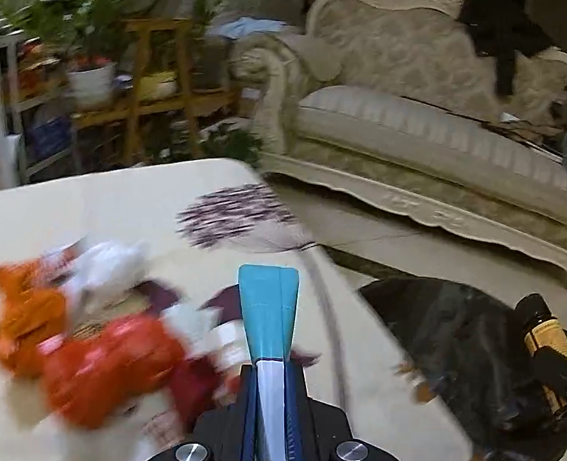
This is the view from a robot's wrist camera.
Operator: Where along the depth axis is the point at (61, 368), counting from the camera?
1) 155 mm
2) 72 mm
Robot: 1)
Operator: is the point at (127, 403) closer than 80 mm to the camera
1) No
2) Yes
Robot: 1)
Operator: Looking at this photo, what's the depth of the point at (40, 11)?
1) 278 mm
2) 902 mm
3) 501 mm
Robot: 2)
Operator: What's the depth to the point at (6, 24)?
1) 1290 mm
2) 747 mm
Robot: 2)
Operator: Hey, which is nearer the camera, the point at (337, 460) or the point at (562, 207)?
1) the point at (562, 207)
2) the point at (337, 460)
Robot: 2)
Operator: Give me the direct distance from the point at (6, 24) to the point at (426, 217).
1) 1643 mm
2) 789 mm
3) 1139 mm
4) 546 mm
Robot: 1)
